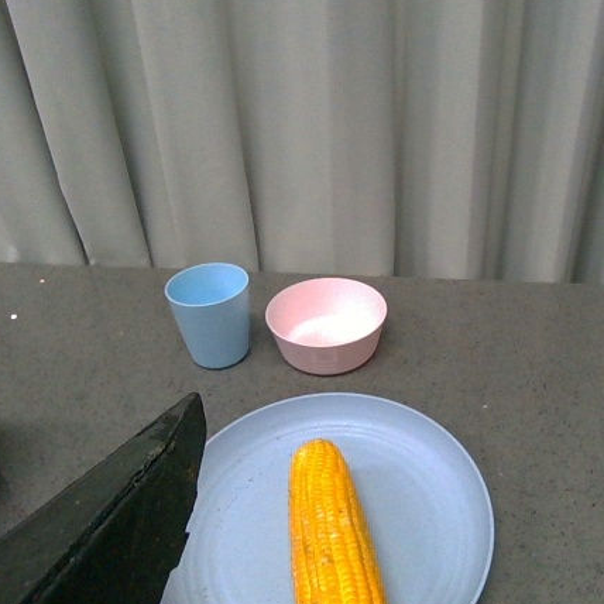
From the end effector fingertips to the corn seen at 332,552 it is 268 millimeters.
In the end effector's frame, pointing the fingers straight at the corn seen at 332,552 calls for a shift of 36 millimeters left and 232 millimeters down.
